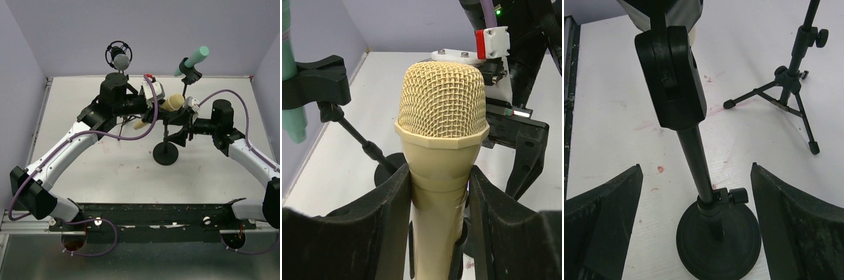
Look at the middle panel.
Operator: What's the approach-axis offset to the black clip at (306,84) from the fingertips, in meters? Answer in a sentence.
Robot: Looking down the gripper's axis, the fingertips are behind the black clip at (306,84) by 0.139 m.
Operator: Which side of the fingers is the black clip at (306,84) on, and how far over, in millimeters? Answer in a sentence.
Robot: Measured sideways from the fingers, the position of the black clip at (306,84) is 163 mm to the left.
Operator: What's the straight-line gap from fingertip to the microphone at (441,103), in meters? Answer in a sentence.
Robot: The gap between the jaw tips and the microphone at (441,103) is about 0.058 m.
